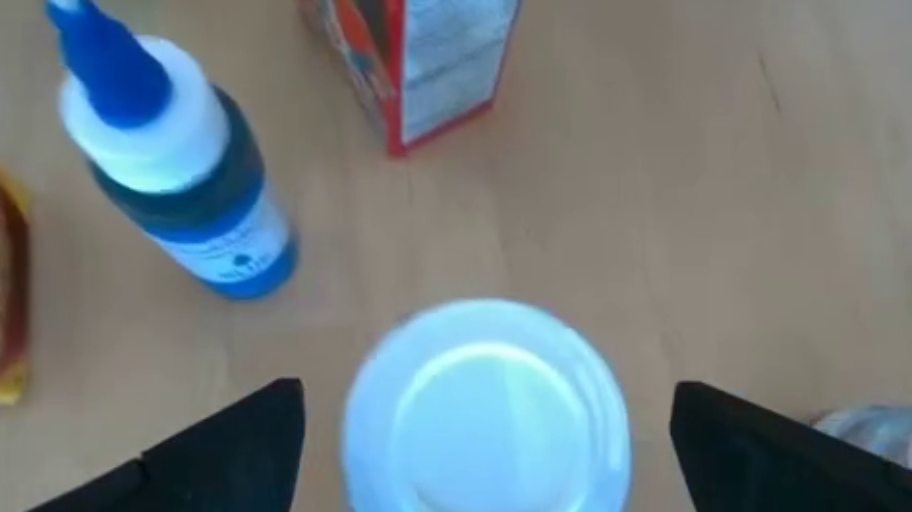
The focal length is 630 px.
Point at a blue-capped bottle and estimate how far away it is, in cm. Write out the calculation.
Position in the image: (157, 128)
Edges: (108, 194), (219, 89)
Size in the image = sqrt((219 - 108)^2 + (194 - 89)^2) = 153 px
Real size ≈ 3.1 cm
Depth = focal length * real size / size in the image = 630 * 3.1 / 153 = 12.8 cm
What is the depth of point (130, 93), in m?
0.110
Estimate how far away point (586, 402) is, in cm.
9.6
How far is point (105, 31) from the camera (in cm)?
10.2
